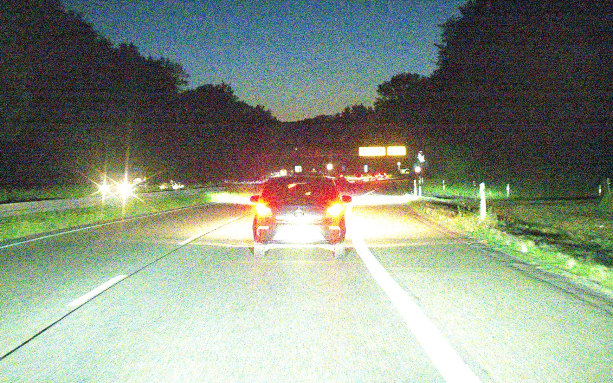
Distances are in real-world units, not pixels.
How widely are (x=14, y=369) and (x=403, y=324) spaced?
4.49 metres

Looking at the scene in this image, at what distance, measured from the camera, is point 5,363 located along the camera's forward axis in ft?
32.0

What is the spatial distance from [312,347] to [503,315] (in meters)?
3.26

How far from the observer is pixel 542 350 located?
10846 millimetres

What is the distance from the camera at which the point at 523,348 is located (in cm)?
1089

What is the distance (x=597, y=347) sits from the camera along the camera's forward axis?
11.1 meters

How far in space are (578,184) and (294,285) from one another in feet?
206

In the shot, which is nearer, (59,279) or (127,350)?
(127,350)

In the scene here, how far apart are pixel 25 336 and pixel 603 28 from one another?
211ft

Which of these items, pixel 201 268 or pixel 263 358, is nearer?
pixel 263 358

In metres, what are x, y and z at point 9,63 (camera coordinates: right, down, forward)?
(-19.24, -8.21, 77.75)

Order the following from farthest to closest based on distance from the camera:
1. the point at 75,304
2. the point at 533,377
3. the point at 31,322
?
the point at 75,304 > the point at 31,322 > the point at 533,377

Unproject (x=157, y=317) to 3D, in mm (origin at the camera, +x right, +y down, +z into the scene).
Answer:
(-1606, 1353, 13017)

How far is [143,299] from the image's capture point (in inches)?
580

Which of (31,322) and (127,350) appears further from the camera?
(31,322)

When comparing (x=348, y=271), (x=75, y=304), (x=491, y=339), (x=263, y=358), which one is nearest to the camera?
(x=263, y=358)

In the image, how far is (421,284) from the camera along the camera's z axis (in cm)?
1701

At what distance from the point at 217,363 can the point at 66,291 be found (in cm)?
634

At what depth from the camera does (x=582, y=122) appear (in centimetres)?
7499

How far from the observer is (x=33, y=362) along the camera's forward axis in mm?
9803

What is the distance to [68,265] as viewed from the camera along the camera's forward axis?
20007 mm

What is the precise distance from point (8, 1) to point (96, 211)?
4172 centimetres

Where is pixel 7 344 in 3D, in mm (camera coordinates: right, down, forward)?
(-2689, 1369, 10819)
